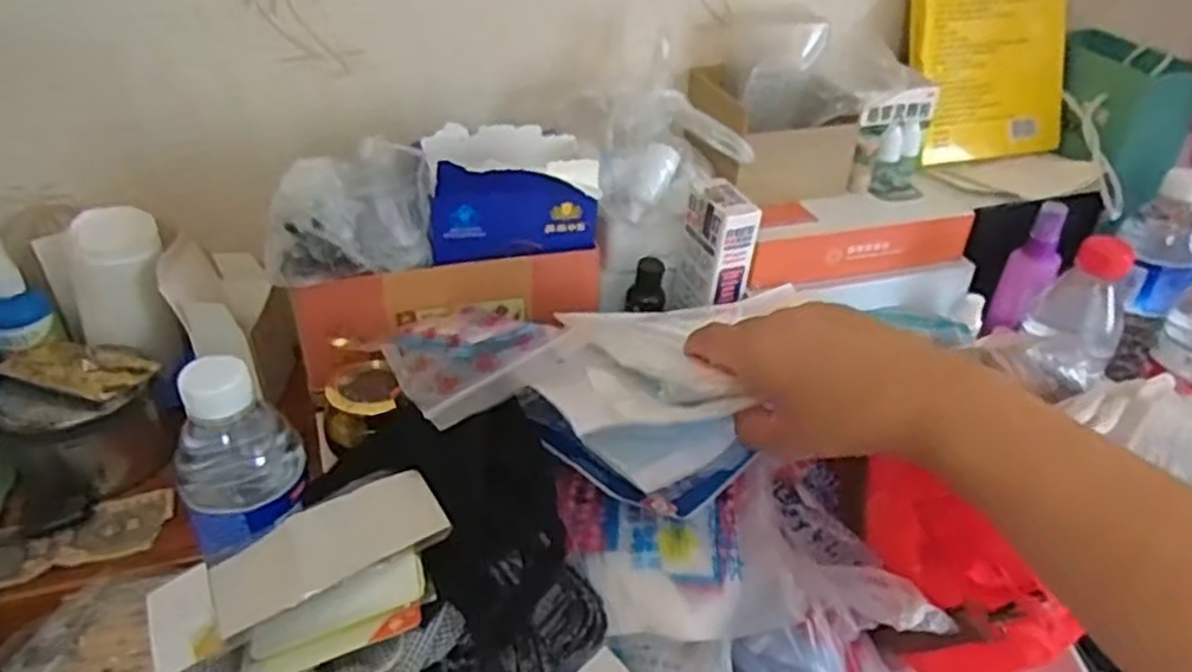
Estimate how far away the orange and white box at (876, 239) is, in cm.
64.5
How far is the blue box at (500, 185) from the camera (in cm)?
53.6
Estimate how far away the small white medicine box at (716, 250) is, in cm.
59.6
